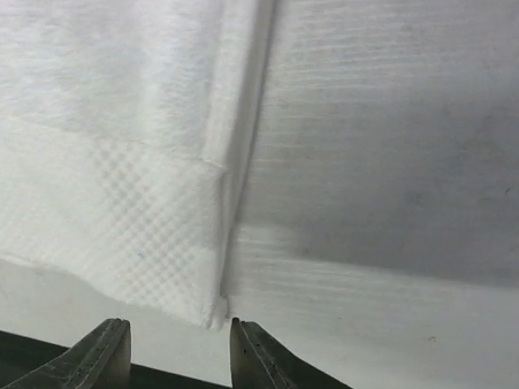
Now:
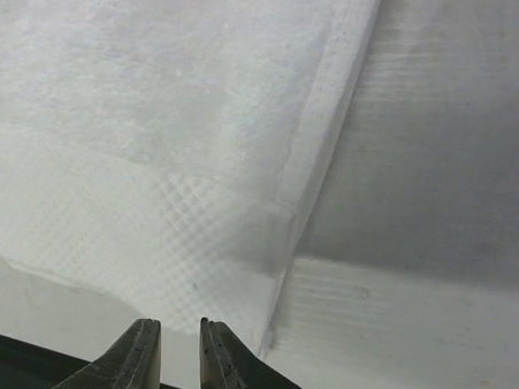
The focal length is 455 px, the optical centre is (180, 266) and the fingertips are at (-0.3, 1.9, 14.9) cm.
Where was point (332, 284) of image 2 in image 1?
[275, 247]
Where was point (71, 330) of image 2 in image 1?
[42, 315]
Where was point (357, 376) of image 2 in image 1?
[317, 341]
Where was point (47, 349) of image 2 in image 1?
[24, 337]
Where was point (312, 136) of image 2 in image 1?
[228, 90]
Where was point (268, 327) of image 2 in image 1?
[220, 295]
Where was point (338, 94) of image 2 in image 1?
[247, 45]
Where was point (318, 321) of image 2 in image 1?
[266, 286]
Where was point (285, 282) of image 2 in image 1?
[230, 247]
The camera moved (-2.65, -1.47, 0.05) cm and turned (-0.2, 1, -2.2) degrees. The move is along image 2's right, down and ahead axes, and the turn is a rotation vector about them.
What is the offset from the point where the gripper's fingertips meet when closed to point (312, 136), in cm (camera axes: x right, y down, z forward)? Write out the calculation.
Match in image 1: (228, 90)
Lens distortion: small
Without the rotation = (228, 90) rotated by (0.2, -1, 2.2) degrees = (227, 90)
Parallax in x = 227 − 312 = -85 px
Pixels from centre = 227 − 180 = 47 px
Depth = (focal length × move right − pixels from centre × move ahead) ÷ parallax = (455 × (-2.65) − 47 × 0.05) ÷ (-85) = (-1205.75 − 2.35) ÷ (-85) = -1208.1 ÷ (-85) = 14.2 cm
Right of the camera = (x − centre x) × depth ÷ focal length = (312 − 180) × 14.2 ÷ 455 = 4.1 cm
Down from the camera = (y − centre y) × depth ÷ focal length = (136 − 266) × 14.2 ÷ 455 = -4.1 cm
From the fingertips = (right, down, depth) − fingertips = (4.1, -4.1, 14.2) − (-0.3, 1.9, 14.9) = (4.4, -6.0, -0.7) cm
Is that point where the fingertips would close? no
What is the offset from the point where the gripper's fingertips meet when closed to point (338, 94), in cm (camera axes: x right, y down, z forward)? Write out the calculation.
Match in image 1: (247, 45)
Lens distortion: small
Without the rotation = (247, 45) rotated by (0.2, -1, 2.2) degrees = (247, 46)
Parallax in x = 247 − 338 = -91 px
Pixels from centre = 247 − 180 = 67 px
Depth = (focal length × move right − pixels from centre × move ahead) ÷ parallax = (455 × (-2.65) − 67 × 0.05) ÷ (-91) = (-1205.75 − 3.35) ÷ (-91) = -1209.1 ÷ (-91) = 13.3 cm
Right of the camera = (x − centre x) × depth ÷ focal length = (338 − 180) × 13.3 ÷ 455 = 4.6 cm
Down from the camera = (y − centre y) × depth ÷ focal length = (94 − 266) × 13.3 ÷ 455 = -5.0 cm
From the fingertips = (right, down, depth) − fingertips = (4.6, -5.0, 13.3) − (-0.3, 1.9, 14.9) = (4.9, -6.9, -1.6) cm
Is that point where the fingertips would close? no
